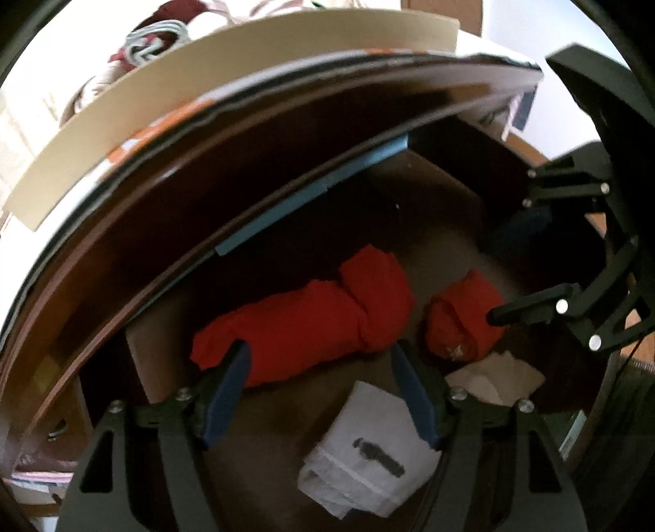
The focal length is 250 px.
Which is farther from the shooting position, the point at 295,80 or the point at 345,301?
the point at 345,301

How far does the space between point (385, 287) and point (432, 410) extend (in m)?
0.096

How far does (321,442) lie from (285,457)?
0.034 metres

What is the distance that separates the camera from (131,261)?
0.078m

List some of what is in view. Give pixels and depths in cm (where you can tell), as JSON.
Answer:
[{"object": "white cable", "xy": [154, 45]}, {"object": "cream board", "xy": [123, 123]}, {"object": "folded white garment", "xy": [369, 446], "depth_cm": 13.0}, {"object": "open dark wooden drawer", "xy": [430, 197], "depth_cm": 23.9}, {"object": "long rolled red underwear", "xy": [311, 315], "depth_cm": 15.0}, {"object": "blue strip", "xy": [311, 197], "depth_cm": 24.5}]

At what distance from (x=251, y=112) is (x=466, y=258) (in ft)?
0.687

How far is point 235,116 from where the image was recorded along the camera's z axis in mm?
70

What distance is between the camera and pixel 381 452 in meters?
0.126

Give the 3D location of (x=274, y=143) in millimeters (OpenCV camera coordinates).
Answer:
(-18, -53, 85)

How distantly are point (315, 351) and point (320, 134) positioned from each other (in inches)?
4.68

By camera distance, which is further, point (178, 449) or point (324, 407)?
point (324, 407)

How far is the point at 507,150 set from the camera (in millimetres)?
166

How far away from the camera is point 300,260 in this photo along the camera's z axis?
21.8cm

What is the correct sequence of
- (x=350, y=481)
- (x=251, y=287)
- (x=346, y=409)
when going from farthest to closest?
(x=251, y=287) > (x=346, y=409) > (x=350, y=481)

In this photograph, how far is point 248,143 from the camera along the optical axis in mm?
77

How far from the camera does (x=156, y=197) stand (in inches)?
2.62

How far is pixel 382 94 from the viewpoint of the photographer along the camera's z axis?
95 millimetres

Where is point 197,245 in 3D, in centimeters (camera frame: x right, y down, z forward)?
(-5.7, -1.6, 10.6)
